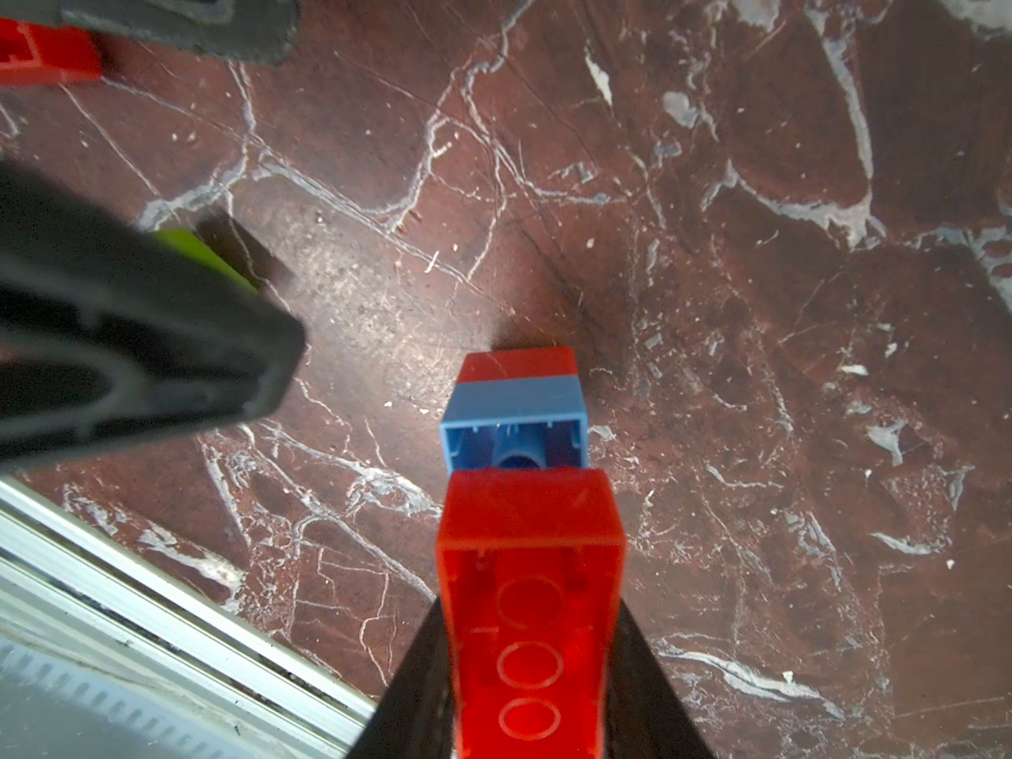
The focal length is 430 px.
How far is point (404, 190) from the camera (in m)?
0.150
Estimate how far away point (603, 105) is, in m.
0.139
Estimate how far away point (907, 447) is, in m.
0.186
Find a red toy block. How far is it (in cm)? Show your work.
Position in the image: (530, 541)
Edge pixels: (444, 613), (617, 613)
Apparent size = 617 - 444 = 173 px
True size ≈ 3.1 cm
Distance from the camera = focal length * true size / apparent size = 430 * 3.1 / 173 = 7.7 cm
